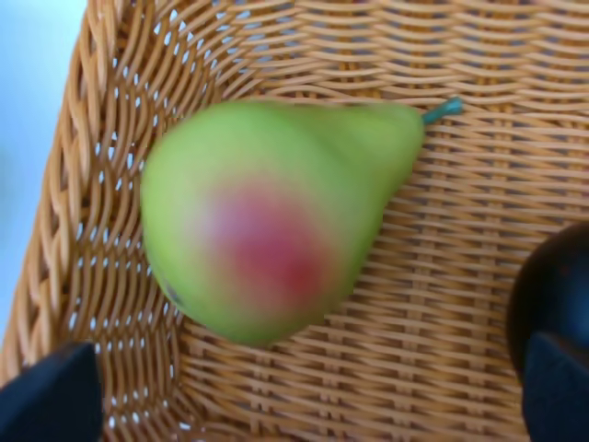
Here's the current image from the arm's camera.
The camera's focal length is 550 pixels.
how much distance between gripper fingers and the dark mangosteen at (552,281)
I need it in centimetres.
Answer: 7.4 cm.
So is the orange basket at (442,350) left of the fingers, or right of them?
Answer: Right.
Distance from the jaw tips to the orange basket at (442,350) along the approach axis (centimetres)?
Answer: 6.5 cm.
